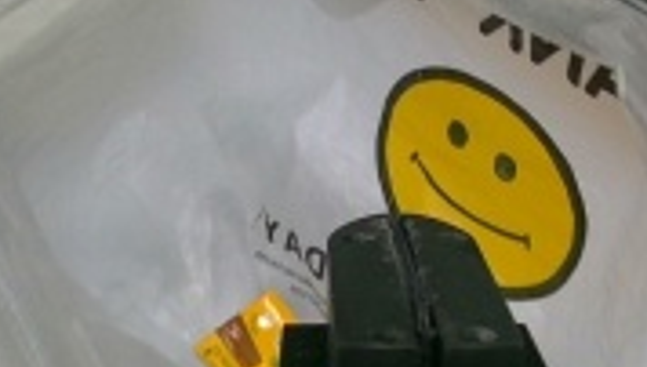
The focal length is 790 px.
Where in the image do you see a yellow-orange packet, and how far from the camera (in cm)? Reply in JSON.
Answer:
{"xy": [241, 343], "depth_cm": 30.8}

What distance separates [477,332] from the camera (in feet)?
0.264

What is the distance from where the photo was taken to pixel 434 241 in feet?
0.376

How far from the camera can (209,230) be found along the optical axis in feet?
1.531

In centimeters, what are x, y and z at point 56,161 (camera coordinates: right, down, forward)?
(-16.7, -1.3, 50.4)

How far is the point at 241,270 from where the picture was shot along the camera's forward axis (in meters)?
0.450

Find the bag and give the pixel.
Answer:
(129, 96)

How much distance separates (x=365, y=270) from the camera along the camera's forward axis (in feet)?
0.330

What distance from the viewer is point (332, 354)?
0.084 meters

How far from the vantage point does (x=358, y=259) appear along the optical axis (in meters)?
0.105

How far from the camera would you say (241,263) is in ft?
1.481

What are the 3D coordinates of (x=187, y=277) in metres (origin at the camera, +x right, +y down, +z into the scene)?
(-0.078, 0.055, 0.453)
